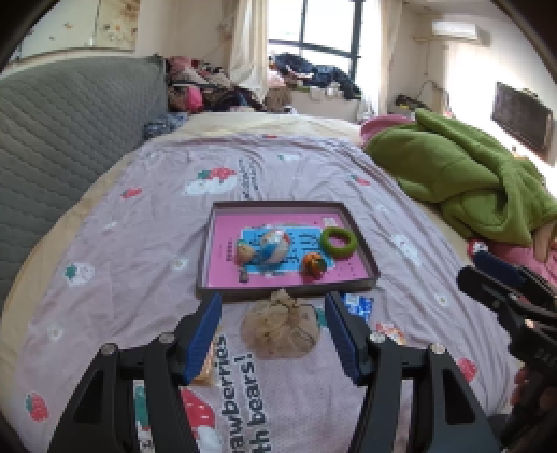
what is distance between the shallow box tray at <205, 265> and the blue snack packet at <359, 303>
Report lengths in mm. around 252 mm
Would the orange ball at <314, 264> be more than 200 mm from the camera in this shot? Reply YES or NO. YES
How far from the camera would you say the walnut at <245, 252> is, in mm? around 361 mm
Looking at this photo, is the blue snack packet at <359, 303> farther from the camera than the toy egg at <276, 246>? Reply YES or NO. NO
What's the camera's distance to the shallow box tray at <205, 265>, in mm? around 347 mm
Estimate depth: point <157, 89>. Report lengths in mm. around 1069 mm
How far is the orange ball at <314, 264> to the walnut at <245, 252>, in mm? around 116 mm
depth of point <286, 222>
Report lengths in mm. around 462 mm
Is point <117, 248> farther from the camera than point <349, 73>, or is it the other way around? point <349, 73>
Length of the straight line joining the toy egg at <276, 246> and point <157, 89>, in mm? around 1526 mm
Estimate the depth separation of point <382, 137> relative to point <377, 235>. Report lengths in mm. around 262 mm
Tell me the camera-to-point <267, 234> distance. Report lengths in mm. around 362 mm
